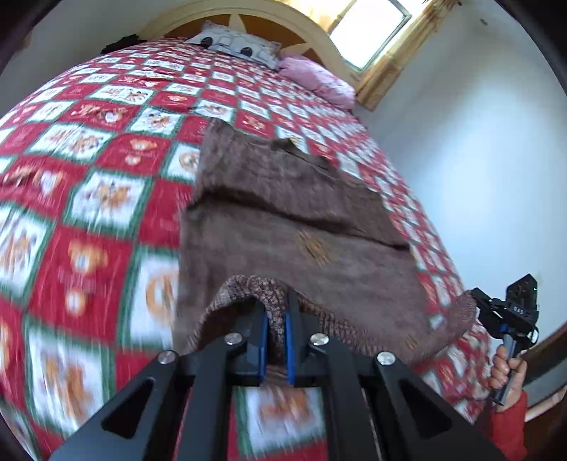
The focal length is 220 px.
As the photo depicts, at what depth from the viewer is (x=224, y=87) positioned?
530 millimetres

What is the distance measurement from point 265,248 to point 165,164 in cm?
17.1

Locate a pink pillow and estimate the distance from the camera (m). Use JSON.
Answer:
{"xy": [319, 80], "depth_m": 1.092}

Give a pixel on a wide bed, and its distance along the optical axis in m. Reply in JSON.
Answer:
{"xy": [106, 149], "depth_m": 0.205}

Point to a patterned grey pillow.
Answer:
(235, 44)

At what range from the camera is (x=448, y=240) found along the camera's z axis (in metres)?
1.32

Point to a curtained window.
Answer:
[372,32]

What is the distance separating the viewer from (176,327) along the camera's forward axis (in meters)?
0.15

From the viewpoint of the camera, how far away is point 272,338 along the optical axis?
94 mm

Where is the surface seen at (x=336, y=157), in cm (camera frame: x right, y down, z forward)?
(15.7, -22.2, 52.9)

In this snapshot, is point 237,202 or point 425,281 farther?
point 425,281

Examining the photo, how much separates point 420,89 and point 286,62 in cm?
150.4

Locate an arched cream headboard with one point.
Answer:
(312, 32)

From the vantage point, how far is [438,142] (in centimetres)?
140.5

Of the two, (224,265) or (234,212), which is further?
(234,212)

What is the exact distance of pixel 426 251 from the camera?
1.658ft

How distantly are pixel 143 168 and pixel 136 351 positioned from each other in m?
0.21

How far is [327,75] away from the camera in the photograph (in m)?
1.13

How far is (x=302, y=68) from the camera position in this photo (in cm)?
105.2

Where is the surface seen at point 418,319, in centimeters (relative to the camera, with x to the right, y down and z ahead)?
(24.3, 13.4, 29.8)

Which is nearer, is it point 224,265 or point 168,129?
point 224,265

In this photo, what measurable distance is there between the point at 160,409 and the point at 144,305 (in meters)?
0.13
